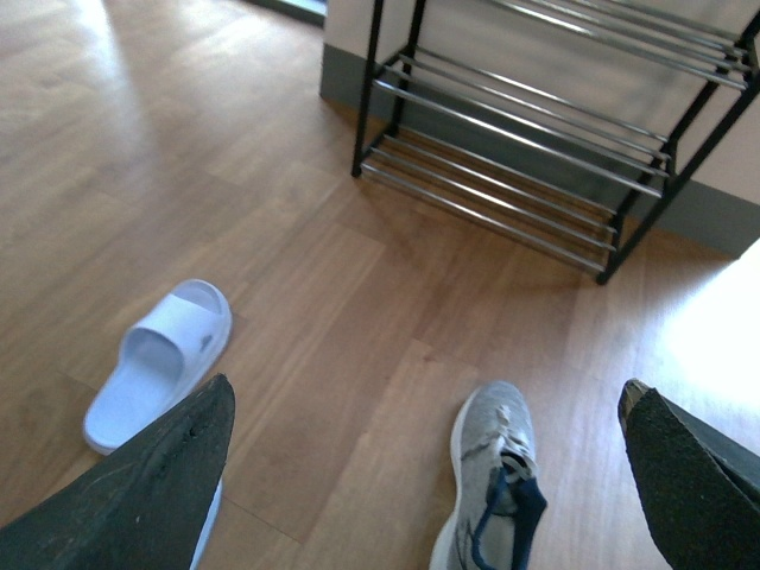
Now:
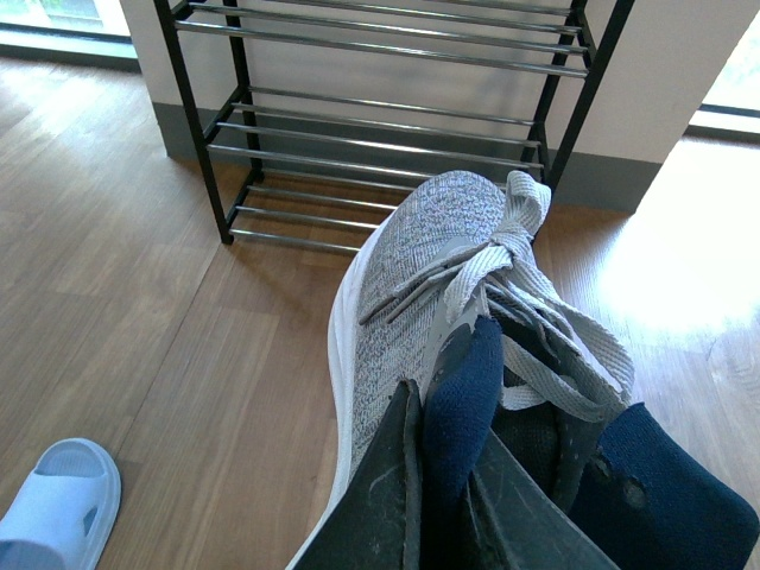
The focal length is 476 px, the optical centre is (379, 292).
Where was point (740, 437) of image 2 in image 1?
out of view
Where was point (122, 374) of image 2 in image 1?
[250, 246]
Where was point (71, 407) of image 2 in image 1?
[207, 259]
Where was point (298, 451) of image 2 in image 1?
[382, 349]
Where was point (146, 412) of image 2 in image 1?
[264, 280]
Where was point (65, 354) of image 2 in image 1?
[209, 217]
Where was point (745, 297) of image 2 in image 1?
out of view
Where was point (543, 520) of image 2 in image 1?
on the gripper
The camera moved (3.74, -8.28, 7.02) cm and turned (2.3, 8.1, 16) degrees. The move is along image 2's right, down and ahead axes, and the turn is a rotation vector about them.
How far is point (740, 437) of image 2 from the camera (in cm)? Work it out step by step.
Match in image 1: out of view, so can't triangulate
Estimated depth ≈ 62.6 cm
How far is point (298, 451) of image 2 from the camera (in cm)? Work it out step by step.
Match in image 1: (382, 349)
Lens distortion: small
Without the rotation = (382, 349) rotated by (-2.3, -8.1, -16) degrees = (334, 375)
Shift in y = 375 - 451 = -76 px
Pixels from centre = 375 - 292 = 83 px
Depth = (focal length × move down - pixels from centre × move ahead) / shift = (476 × (-8.28) - 83 × 7.02) / (-76) = (-3941.28 - 582.66) / (-76) = -4523.94 / (-76) = 59.5 cm
